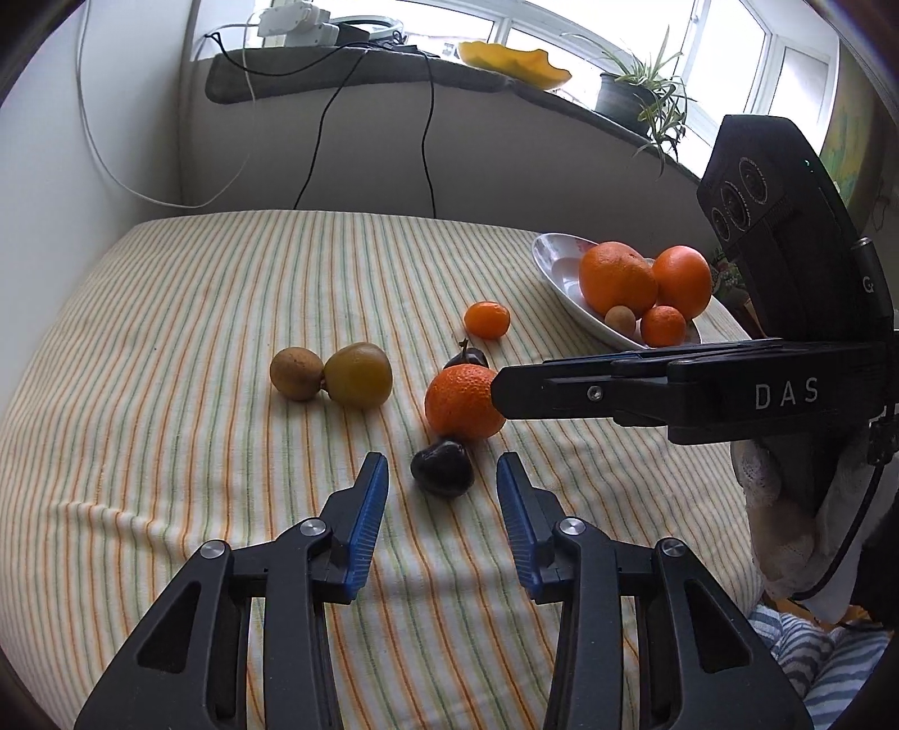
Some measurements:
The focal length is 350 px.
the dark cherry seen at (441, 468) how wide
Tell me briefly.
Answer:
About 0.9 inches across.
Can you estimate how wide the kumquat seen at (486, 320) actually is? Tell me briefly.
Answer:
Close to 1.2 inches.
How far would I have to move to get from the dark cherry seen at (441, 468) to the mandarin seen at (464, 400) in a straight line? Tell me briefly.
Answer:
roughly 1.1 inches
Using depth, how far is the kumquat seen at (486, 320) from the greenish plum seen at (358, 375)? Tell me briefly.
Answer:
It's about 3.8 inches.
Which one is more distant from the lens: the mandarin seen at (464, 400) or the kumquat seen at (486, 320)? Tell me briefly.
Answer:
The more distant is the kumquat.
depth of the brown kiwi seen at (296, 374)
Tell me briefly.
Answer:
It's about 5.9 inches away.
